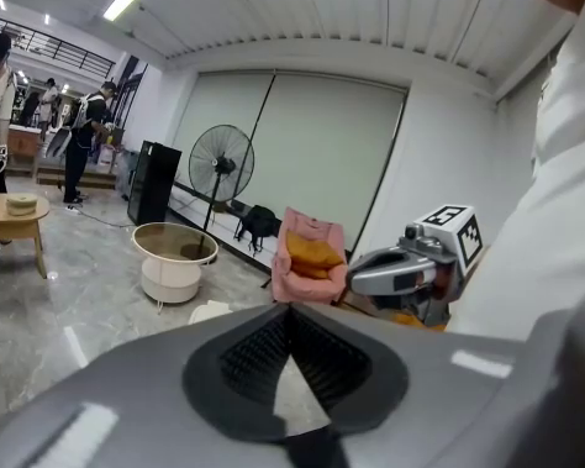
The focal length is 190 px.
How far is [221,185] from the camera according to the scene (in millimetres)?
1801

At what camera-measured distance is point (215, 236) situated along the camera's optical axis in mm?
2434

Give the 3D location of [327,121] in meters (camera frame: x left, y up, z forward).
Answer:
(-0.441, 1.348, 1.994)

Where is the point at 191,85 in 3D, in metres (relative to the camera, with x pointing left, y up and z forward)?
(1.907, 2.796, 2.602)

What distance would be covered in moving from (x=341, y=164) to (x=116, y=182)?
3.931m

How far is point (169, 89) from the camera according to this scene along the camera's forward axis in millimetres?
2600

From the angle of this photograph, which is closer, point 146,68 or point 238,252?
point 238,252

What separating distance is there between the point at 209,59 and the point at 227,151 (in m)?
2.350

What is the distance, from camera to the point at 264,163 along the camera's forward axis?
232.7 centimetres

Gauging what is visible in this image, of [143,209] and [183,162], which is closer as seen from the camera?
[143,209]

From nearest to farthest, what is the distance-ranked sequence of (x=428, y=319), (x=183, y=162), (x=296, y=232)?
(x=428, y=319) < (x=296, y=232) < (x=183, y=162)

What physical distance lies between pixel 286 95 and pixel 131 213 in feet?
8.667

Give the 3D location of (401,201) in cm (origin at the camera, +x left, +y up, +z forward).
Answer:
(-108.3, 29.9, 168.7)

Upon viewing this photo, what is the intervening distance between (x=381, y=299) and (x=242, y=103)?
3.085 m

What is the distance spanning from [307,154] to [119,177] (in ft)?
11.227

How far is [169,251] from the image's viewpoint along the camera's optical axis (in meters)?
1.409

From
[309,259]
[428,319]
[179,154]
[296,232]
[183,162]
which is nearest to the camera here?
[428,319]

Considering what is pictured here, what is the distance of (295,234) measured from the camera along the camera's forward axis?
175.2cm

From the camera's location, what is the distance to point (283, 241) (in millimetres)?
1566

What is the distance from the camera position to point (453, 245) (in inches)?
7.24

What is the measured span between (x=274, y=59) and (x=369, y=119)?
1.546 meters

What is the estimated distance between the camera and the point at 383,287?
0.205 metres

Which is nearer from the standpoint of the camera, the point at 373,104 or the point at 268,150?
the point at 373,104
